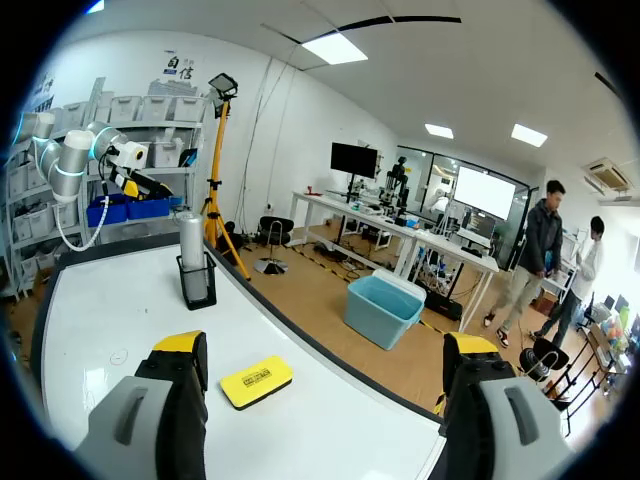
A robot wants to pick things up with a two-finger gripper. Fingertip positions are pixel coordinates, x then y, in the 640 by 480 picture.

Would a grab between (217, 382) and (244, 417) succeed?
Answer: No

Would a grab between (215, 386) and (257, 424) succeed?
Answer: No

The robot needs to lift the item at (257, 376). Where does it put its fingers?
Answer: [[244, 367], [278, 403]]

